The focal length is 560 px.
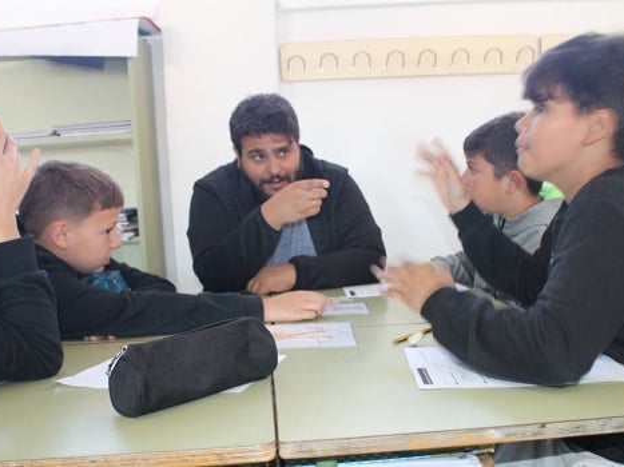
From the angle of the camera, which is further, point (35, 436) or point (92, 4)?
point (92, 4)

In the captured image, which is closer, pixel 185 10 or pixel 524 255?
pixel 524 255

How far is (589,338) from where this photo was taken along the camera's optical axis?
855mm

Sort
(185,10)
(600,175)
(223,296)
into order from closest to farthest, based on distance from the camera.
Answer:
(600,175) → (223,296) → (185,10)

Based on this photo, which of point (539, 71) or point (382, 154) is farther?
point (382, 154)

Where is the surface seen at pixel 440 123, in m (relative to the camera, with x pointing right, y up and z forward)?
(0.62, 0.53, 2.70)

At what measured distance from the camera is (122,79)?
278cm

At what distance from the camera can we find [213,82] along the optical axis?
2.58 metres

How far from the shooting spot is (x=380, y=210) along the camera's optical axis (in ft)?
9.09

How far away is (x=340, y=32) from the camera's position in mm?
2648

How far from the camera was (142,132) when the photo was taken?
2.54 metres

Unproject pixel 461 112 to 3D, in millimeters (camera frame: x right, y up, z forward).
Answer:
(716, 579, 2693)

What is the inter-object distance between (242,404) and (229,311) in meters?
0.48

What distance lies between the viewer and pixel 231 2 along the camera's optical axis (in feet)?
8.31

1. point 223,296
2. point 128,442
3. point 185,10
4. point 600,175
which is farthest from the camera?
point 185,10

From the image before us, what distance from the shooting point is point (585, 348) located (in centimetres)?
85

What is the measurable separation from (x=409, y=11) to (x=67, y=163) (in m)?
1.78

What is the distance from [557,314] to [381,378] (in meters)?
0.29

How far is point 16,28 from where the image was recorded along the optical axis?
2490 millimetres

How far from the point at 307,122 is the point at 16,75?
1.46 metres

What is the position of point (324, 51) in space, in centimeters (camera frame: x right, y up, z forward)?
(6, 84, 260)

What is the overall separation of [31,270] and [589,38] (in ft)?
3.77

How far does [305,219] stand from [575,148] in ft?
3.64
